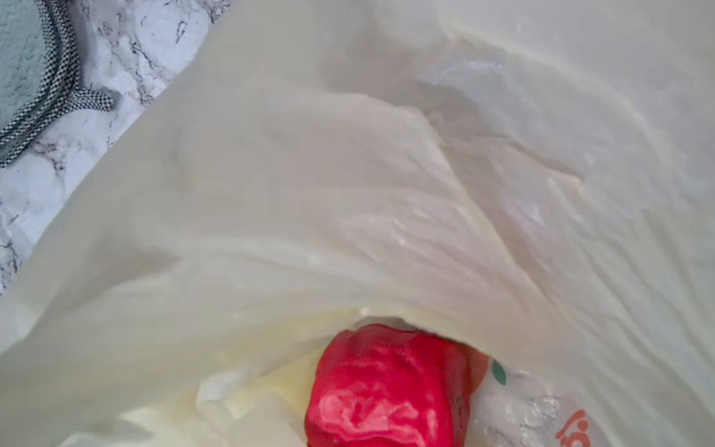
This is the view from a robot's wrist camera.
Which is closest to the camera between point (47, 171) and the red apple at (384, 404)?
the red apple at (384, 404)

